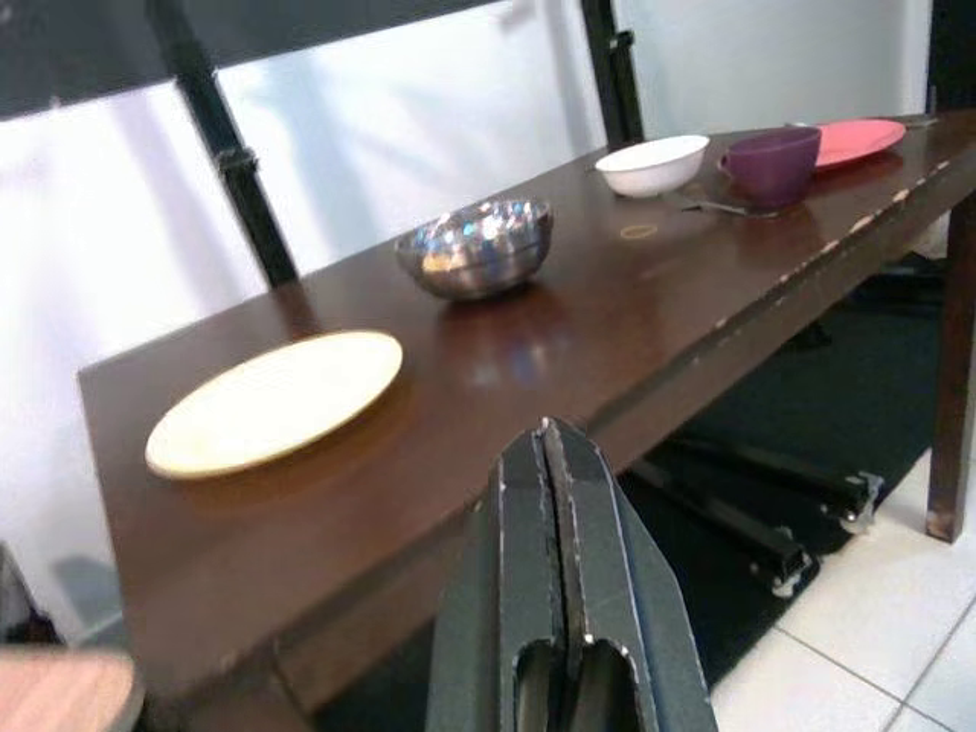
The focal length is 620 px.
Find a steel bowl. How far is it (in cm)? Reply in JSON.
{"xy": [473, 246], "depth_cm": 57.9}
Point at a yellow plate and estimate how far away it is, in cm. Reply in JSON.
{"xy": [273, 401], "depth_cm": 53.0}
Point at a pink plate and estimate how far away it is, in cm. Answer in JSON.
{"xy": [859, 142], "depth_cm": 72.4}
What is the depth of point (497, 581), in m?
0.07
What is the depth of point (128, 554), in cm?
38.3
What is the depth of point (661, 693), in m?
0.06
